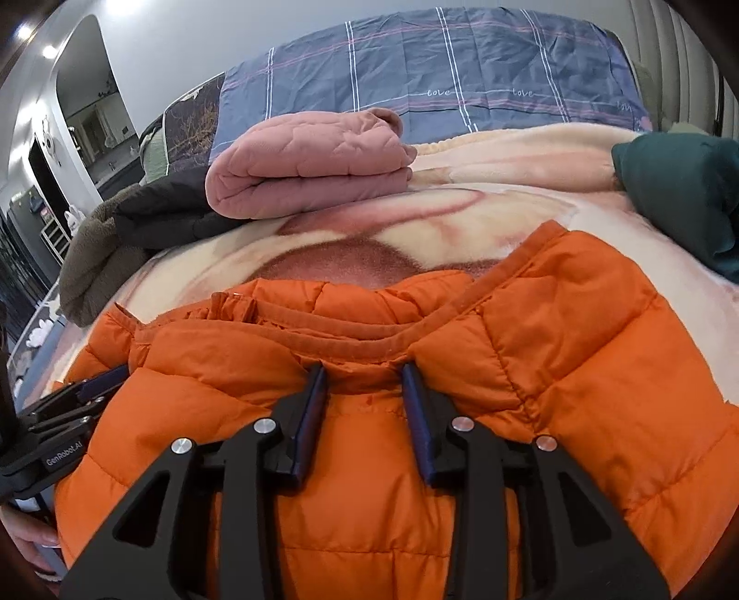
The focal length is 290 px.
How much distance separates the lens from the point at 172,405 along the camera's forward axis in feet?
0.279

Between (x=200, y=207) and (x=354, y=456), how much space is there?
338mm

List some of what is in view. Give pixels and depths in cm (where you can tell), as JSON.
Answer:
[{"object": "dark green garment", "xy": [683, 194]}, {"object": "folded pink quilted jacket", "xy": [309, 166], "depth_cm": 24.4}, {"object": "blue plaid pillow", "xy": [462, 78], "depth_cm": 59.4}]

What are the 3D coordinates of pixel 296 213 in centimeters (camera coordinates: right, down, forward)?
(-6.9, -8.9, 27.3)

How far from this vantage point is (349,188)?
10.51 inches

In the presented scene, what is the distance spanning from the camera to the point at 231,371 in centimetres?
10.2

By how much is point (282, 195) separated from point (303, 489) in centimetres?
25.9

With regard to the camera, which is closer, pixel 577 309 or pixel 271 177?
pixel 577 309

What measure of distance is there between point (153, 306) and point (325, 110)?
78.1 centimetres

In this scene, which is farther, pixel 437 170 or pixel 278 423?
pixel 437 170

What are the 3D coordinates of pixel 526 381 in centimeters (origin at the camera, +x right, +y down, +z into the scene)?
(5.8, 2.9, 8.9)

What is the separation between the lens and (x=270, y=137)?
0.742 feet

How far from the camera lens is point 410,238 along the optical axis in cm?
19.2

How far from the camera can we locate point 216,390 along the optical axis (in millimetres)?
98

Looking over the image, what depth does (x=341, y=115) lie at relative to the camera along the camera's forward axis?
11.03 inches

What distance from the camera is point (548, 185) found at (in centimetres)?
30.4

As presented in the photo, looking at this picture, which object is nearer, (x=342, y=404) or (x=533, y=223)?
(x=342, y=404)

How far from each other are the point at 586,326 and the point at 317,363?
106mm
